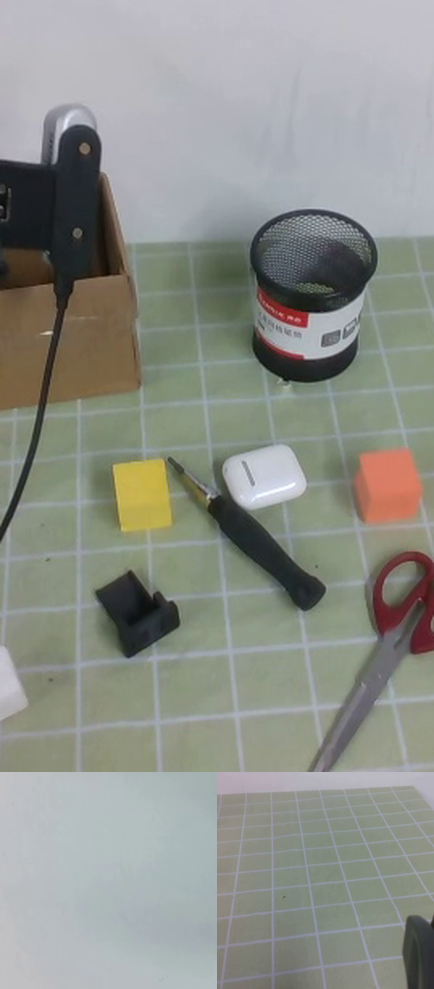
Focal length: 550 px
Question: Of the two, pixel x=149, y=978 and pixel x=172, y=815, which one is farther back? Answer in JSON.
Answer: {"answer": "pixel x=149, y=978"}

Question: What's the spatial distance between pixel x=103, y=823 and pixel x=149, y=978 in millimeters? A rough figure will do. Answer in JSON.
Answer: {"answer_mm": 94}

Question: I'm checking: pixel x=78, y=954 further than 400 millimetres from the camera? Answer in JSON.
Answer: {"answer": false}

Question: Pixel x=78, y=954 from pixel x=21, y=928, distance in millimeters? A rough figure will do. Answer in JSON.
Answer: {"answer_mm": 33}

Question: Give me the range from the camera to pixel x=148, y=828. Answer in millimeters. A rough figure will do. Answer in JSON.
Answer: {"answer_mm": 263}

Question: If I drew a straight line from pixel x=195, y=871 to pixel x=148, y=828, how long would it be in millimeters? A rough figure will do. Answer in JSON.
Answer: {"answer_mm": 35}

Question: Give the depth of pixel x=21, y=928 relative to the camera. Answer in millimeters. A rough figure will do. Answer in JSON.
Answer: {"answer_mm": 299}

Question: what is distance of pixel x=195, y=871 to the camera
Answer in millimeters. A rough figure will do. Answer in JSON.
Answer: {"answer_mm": 277}

